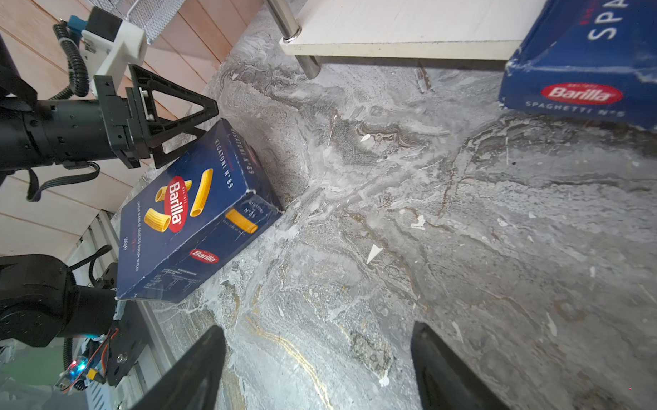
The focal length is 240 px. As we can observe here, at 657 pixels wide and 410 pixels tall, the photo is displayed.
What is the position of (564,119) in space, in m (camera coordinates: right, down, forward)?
(0.194, -0.066, 0.209)

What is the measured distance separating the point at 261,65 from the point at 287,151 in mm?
249

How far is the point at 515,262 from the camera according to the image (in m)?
0.18

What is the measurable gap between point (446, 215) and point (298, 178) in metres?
0.17

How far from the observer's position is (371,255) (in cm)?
23.1

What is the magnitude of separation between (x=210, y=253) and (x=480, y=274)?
0.881 ft

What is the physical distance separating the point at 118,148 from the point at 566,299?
364 millimetres

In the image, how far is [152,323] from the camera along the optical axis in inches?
12.50

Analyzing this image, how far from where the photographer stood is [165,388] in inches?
2.41

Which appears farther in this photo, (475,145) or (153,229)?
(153,229)

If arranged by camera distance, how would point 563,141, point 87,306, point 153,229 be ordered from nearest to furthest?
point 563,141 → point 153,229 → point 87,306

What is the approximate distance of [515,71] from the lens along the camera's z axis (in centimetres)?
13.9

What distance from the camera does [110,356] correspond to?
311 millimetres

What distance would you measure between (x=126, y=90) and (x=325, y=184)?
8.17 inches

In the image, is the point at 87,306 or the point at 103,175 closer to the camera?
the point at 87,306

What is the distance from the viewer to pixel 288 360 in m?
0.22

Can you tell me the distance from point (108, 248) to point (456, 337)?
1.667 feet

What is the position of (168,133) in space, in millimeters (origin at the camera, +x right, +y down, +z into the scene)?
(-154, -65, 220)

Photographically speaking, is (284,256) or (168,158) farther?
(168,158)

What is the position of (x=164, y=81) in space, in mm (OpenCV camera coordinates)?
(-159, -112, 220)

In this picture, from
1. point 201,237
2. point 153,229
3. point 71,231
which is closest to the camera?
point 201,237

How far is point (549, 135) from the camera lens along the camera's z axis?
20.9cm

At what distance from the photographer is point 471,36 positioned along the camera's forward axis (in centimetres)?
20.0
